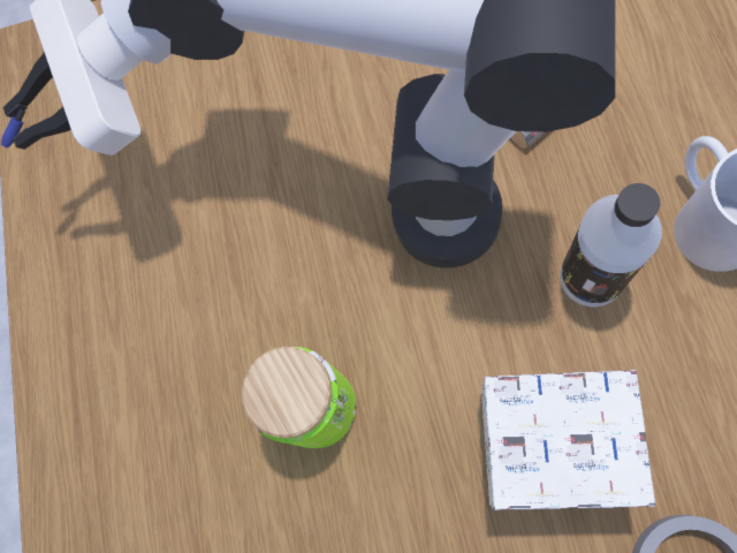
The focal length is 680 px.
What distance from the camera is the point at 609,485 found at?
0.531 m

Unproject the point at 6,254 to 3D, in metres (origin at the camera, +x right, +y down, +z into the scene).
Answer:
(-0.415, -0.026, 0.776)

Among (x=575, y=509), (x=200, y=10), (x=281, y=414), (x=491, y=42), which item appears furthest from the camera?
(x=575, y=509)

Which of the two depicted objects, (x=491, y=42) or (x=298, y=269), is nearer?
(x=491, y=42)

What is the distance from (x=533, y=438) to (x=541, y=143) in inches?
13.04

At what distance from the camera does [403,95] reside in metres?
0.562

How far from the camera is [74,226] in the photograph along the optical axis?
0.774 metres

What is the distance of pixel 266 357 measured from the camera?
0.564m

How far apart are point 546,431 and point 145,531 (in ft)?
1.317

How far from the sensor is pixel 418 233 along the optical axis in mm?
679

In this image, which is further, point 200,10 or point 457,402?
point 457,402

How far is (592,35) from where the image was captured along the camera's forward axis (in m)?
0.360

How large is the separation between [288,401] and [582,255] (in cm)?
27.5

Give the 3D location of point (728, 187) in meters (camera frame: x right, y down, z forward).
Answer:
(0.350, -0.087, 0.658)

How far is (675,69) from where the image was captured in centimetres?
73.1

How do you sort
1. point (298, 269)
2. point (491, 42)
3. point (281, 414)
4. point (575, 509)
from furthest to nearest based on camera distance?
point (298, 269)
point (575, 509)
point (281, 414)
point (491, 42)

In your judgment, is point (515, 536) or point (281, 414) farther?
point (515, 536)

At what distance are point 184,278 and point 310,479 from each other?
10.06 inches

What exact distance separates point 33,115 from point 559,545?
2.492 feet

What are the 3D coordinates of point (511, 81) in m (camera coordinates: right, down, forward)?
(0.081, -0.110, 0.381)

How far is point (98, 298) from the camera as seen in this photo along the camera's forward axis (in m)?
0.744

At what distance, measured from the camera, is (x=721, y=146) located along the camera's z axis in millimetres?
601

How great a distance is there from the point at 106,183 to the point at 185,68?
16.9cm
